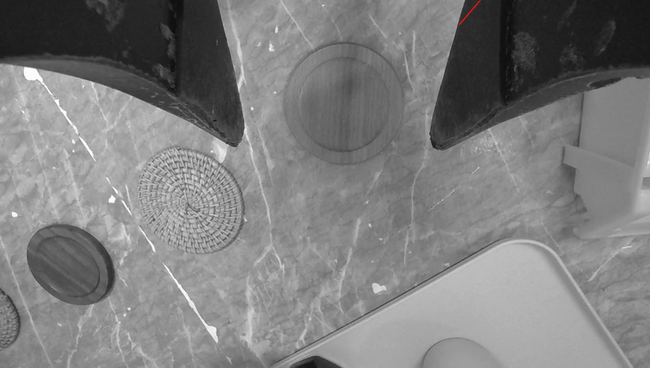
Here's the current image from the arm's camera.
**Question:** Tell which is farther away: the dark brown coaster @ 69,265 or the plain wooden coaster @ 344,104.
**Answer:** Measured from the camera, the farther of the dark brown coaster @ 69,265 and the plain wooden coaster @ 344,104 is the dark brown coaster.

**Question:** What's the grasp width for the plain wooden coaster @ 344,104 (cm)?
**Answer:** Measured across, the plain wooden coaster @ 344,104 comes to 9.0 cm.

